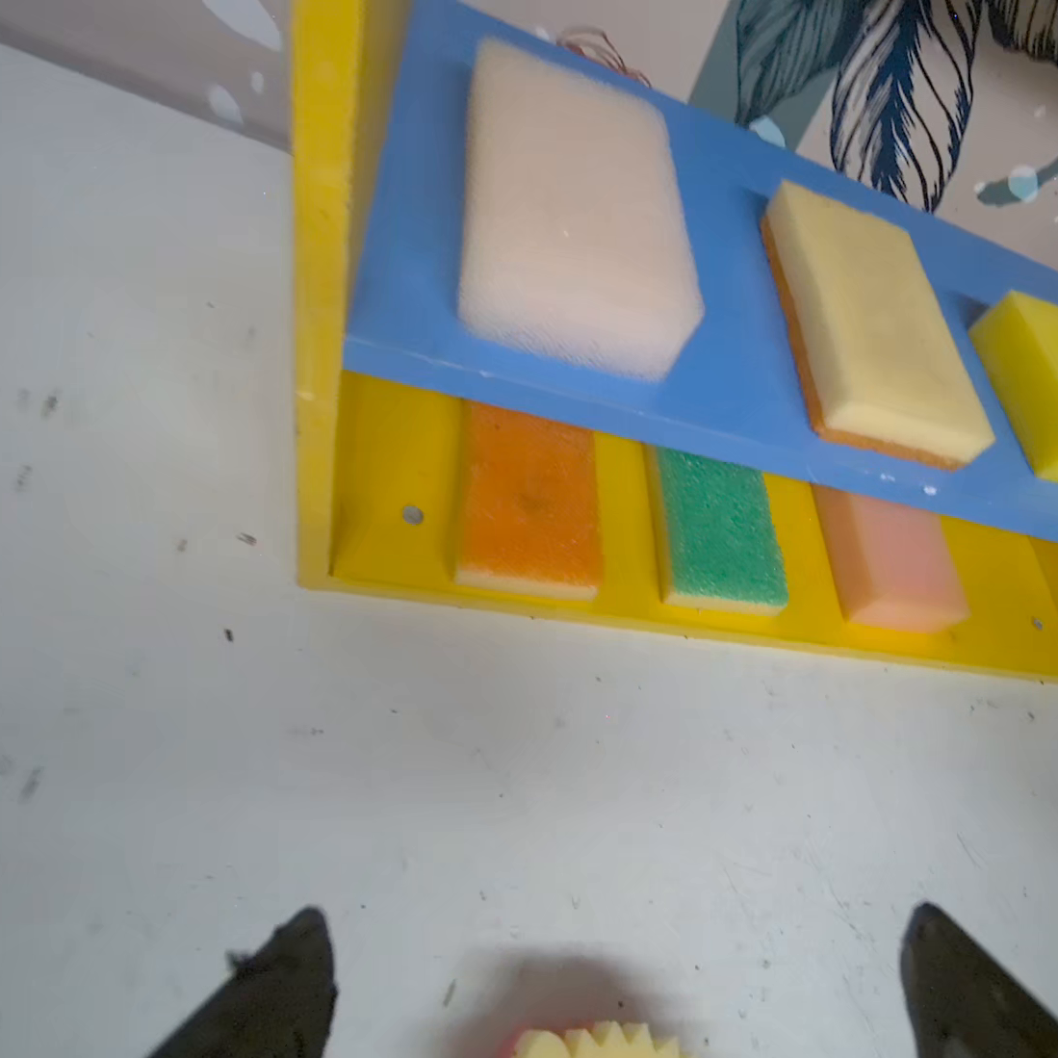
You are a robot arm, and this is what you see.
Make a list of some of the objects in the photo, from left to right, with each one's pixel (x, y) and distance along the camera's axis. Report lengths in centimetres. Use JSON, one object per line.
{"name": "orange sponge", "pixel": [528, 516], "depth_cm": 30.9}
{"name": "white sponge", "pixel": [576, 246], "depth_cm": 19.1}
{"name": "green sponge", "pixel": [718, 548], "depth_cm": 34.8}
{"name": "beige sponge", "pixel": [881, 367], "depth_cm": 23.7}
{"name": "pink sponge", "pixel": [892, 566], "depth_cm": 38.1}

